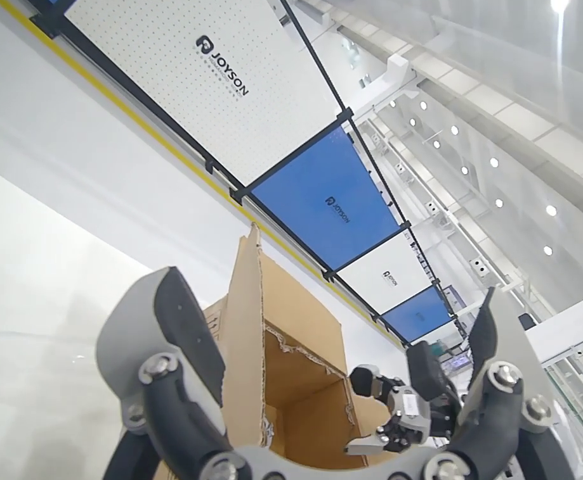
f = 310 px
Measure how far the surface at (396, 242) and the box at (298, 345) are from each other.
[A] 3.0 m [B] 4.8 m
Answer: A
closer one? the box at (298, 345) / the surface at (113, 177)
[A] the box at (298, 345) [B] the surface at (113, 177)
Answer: A
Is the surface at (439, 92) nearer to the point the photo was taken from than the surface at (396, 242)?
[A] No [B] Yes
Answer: A
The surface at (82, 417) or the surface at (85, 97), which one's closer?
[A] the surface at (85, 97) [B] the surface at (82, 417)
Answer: B
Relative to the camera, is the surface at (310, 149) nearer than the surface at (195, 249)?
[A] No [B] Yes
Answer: A
